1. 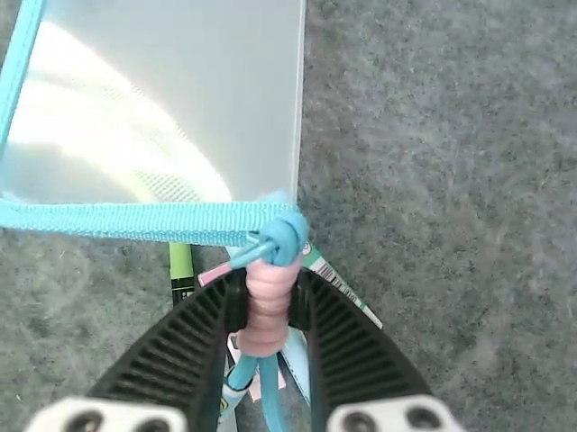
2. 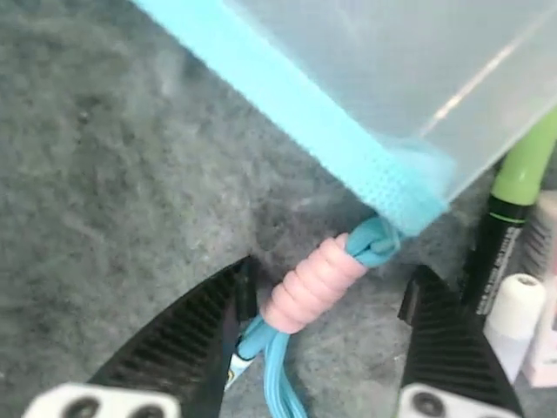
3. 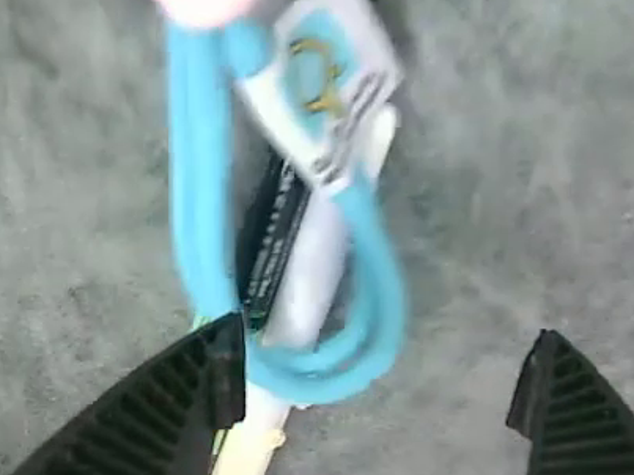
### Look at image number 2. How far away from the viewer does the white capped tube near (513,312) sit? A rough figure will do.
109 millimetres

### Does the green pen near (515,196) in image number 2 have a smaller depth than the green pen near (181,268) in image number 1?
yes

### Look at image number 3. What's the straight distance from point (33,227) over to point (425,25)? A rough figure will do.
91 millimetres

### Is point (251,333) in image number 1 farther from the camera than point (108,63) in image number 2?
yes

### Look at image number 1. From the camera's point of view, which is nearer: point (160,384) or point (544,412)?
point (160,384)

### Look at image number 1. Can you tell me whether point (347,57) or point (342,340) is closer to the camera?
point (342,340)

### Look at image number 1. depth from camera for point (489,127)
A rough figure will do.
213 millimetres

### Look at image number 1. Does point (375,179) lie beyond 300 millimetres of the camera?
no

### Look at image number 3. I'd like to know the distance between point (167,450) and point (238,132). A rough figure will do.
68 millimetres

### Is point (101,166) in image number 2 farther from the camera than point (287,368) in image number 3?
no

